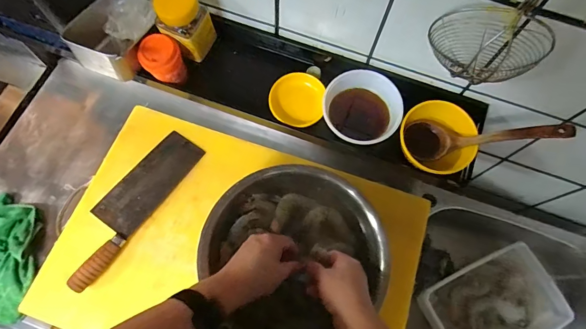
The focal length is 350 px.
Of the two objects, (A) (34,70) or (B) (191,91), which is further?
(A) (34,70)

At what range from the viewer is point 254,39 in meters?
0.59

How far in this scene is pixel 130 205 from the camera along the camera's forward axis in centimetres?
61.0

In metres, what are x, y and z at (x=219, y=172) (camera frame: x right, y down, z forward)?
(-0.134, 0.015, 0.648)

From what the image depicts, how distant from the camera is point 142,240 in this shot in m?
0.59

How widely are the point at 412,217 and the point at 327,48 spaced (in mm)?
326

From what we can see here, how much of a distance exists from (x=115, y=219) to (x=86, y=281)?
10.2 cm

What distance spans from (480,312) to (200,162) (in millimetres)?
646

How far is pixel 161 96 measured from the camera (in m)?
0.72

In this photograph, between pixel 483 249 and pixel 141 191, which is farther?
pixel 483 249

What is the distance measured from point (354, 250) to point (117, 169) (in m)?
0.44

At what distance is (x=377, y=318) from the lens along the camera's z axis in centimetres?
42.8

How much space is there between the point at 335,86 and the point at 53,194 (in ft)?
1.77

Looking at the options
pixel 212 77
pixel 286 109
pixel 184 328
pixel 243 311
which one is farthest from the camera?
pixel 212 77

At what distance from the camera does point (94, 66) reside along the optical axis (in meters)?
0.53

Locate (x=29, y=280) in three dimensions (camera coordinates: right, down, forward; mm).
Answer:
(-433, 190, 579)

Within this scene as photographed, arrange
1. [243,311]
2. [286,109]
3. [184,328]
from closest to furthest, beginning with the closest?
[184,328] → [243,311] → [286,109]

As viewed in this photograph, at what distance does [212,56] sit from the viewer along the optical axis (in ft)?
1.94

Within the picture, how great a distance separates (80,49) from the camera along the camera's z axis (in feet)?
1.66

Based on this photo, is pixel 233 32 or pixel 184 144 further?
pixel 184 144

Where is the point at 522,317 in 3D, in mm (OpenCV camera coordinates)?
(470, 314, 724)

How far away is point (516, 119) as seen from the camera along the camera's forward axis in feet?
1.81

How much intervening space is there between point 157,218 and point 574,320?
2.653 ft
